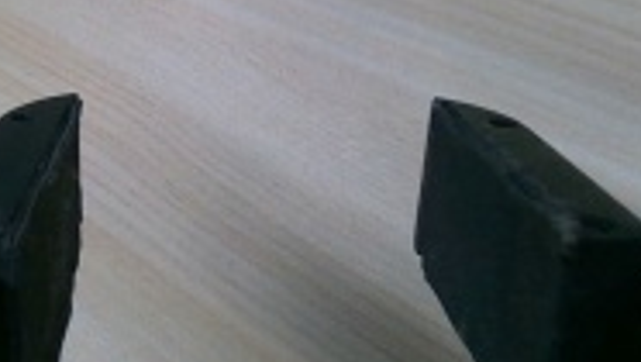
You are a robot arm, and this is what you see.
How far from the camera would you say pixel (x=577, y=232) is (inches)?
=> The camera is 2.9 in from pixel (x=577, y=232).
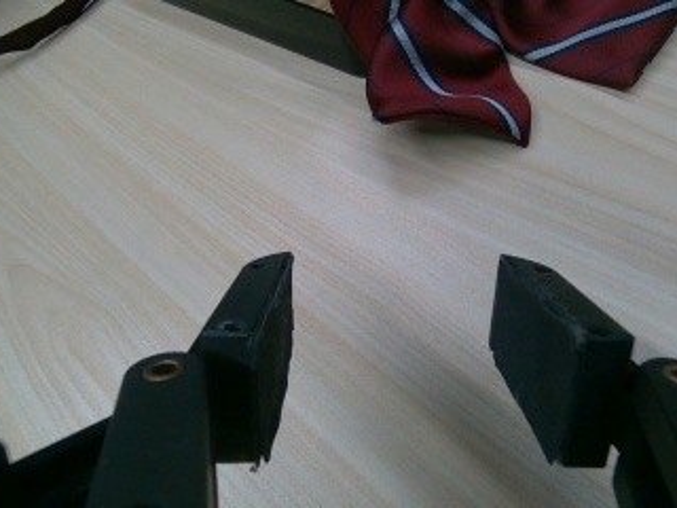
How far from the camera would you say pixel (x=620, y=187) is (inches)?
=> The camera is 6.0 in from pixel (x=620, y=187).
